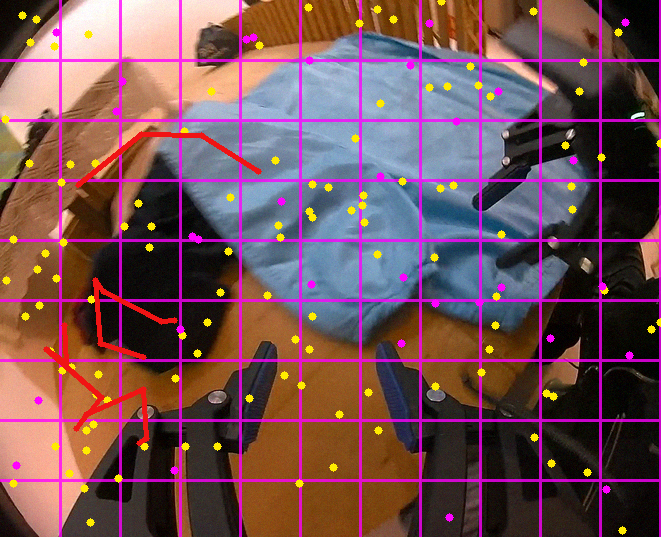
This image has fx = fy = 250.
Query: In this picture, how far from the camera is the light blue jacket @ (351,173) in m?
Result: 0.259
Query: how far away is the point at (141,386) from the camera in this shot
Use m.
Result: 0.229
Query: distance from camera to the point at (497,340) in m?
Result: 0.168
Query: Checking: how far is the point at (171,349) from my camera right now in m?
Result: 0.207
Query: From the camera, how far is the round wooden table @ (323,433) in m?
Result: 0.174
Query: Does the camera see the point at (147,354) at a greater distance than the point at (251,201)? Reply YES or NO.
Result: NO
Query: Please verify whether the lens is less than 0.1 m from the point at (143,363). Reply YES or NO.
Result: NO
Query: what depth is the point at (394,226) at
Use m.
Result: 0.226
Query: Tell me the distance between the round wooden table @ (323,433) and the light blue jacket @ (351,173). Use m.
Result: 0.254
